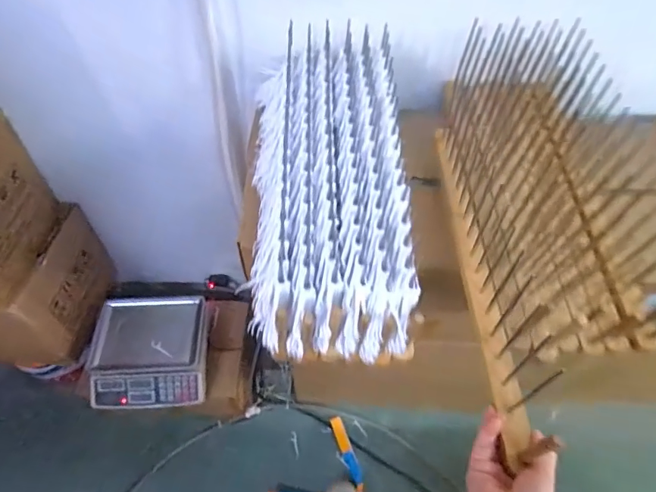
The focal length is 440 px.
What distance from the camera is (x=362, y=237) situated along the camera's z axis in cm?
51.7

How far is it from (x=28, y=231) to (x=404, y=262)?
34.62 inches

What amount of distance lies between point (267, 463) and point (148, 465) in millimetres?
327

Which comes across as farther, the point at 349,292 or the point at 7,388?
the point at 7,388

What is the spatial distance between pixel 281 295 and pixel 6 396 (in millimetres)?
1181

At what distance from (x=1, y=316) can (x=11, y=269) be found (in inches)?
3.87

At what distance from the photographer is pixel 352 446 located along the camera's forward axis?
1261mm

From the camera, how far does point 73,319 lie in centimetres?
111.7

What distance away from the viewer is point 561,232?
0.662 meters

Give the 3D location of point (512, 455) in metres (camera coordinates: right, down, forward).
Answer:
(0.181, 0.206, 0.429)

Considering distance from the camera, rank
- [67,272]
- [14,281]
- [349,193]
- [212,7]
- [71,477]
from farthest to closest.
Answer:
1. [71,477]
2. [67,272]
3. [14,281]
4. [212,7]
5. [349,193]

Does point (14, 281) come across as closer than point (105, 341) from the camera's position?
Yes

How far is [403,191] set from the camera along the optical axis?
54.5 centimetres

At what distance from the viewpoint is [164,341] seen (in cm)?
111.8

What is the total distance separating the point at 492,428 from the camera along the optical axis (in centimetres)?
43.1

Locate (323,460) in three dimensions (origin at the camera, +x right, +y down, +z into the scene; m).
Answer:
(-0.014, 0.618, 1.257)

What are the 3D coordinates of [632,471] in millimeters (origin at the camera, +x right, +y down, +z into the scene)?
(950, 706, 1364)

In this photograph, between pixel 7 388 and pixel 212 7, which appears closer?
pixel 212 7

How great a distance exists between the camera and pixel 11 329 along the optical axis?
36.93 inches

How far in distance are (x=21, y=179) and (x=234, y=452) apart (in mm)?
883

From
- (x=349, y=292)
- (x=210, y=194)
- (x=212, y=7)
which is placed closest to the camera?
(x=349, y=292)

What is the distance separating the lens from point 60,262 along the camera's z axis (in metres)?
1.017

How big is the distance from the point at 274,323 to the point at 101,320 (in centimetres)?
82.7
